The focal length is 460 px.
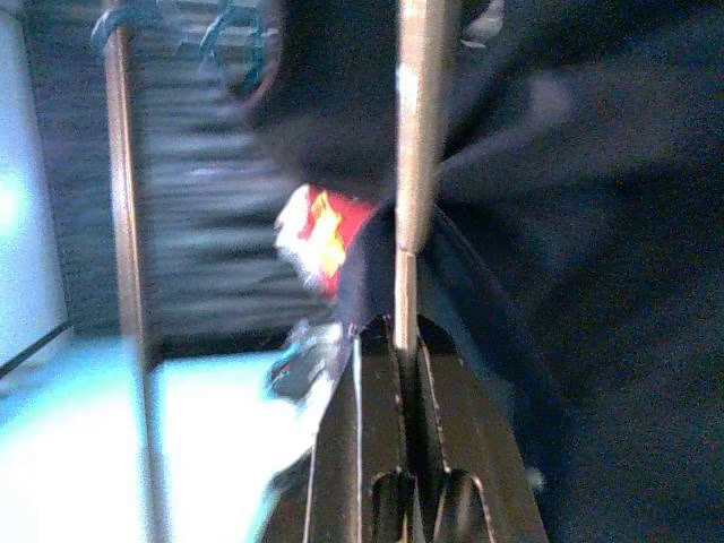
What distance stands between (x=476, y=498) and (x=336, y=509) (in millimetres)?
19

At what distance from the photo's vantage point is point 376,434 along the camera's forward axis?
6.8 centimetres

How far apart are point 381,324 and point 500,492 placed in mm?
40

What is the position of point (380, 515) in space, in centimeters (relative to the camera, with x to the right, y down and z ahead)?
(0.3, 3.4, 6.2)

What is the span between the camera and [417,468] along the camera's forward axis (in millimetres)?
72

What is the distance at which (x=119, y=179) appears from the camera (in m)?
0.345

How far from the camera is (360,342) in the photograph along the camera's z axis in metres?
0.085

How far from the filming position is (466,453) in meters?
0.066

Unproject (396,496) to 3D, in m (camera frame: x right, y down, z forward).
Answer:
(0.005, 0.032, 0.064)

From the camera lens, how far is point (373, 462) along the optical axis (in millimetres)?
64

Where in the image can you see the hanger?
(413, 125)

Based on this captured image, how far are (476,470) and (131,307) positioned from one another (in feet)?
1.199

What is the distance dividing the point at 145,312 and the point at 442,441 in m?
0.362

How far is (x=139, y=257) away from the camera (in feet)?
1.190

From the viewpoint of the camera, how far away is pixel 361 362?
80 mm
